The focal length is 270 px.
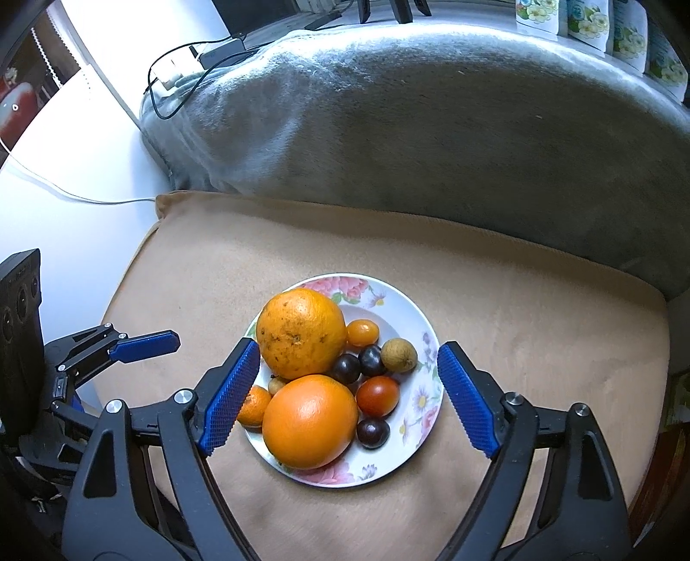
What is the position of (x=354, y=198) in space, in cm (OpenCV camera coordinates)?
(0.5, -8.2, 27.8)

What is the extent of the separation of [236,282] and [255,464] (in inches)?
8.55

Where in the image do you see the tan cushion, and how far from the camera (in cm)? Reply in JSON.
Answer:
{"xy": [517, 345], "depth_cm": 19.5}

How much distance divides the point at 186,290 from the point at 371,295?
0.914 ft

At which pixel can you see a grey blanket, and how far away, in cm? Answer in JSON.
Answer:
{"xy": [431, 129], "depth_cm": 17.1}

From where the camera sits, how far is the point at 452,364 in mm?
102

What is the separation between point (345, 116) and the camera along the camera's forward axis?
18.4cm

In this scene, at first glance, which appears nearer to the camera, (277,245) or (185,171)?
(277,245)

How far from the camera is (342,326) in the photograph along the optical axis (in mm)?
207

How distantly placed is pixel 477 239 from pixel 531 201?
0.072 meters

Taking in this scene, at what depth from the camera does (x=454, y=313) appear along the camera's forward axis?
0.226 m

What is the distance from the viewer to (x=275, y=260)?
313mm

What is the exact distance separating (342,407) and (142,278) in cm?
45.4

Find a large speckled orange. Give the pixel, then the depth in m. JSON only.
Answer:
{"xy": [300, 333], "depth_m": 0.189}

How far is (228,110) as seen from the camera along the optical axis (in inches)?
8.90

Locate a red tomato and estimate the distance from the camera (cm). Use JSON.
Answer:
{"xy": [377, 395], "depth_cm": 17.4}

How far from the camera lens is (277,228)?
33.6 cm

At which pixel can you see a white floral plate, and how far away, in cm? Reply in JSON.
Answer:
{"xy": [413, 327], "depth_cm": 21.0}

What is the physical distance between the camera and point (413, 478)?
168 mm

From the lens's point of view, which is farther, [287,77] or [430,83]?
[287,77]

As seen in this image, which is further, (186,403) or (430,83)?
(430,83)

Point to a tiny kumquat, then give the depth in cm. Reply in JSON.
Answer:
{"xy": [362, 332], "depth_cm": 20.7}

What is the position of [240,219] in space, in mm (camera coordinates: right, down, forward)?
(-163, -82, 368)
